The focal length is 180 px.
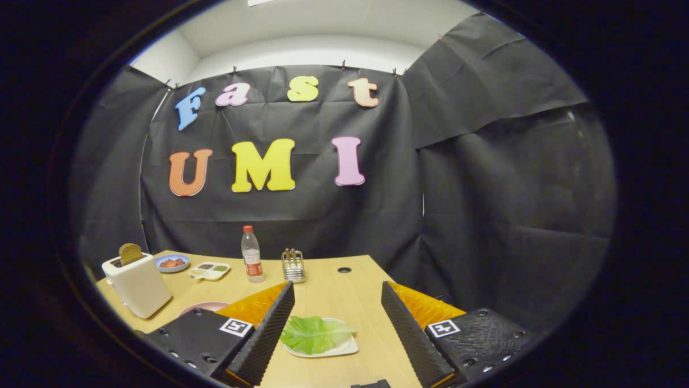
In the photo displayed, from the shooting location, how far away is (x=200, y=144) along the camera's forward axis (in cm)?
81.4

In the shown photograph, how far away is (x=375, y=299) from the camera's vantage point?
0.43 metres

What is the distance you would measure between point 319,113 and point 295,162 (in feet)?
1.25

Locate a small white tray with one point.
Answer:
(346,349)

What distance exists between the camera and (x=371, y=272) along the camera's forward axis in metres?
0.63

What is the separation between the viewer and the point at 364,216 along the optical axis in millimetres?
1024

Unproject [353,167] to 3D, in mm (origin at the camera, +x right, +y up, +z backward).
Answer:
(50, 165, -1012)

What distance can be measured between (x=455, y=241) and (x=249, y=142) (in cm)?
122.5

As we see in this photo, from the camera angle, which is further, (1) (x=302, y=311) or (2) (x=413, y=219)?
(2) (x=413, y=219)

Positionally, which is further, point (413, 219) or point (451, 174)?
point (413, 219)

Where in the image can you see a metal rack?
(293, 265)

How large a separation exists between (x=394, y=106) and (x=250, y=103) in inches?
36.26

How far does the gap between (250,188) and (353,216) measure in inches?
23.57

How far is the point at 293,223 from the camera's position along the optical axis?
0.94m

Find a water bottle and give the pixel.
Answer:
(251, 254)

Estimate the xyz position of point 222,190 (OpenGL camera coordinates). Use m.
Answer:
(-0.677, 0.031, -0.857)

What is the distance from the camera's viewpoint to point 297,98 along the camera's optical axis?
962 millimetres

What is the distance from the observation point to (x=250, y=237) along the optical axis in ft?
1.79

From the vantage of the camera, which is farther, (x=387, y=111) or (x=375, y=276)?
(x=387, y=111)

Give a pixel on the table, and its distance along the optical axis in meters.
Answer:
[330, 295], 0.467 meters

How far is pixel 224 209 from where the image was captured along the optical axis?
85.4 centimetres

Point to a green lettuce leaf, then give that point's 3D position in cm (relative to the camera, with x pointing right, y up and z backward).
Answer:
(313, 333), at (-6.4, -31.3, -25.5)

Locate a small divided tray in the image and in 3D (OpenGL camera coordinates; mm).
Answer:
(210, 270), at (-548, -348, -528)
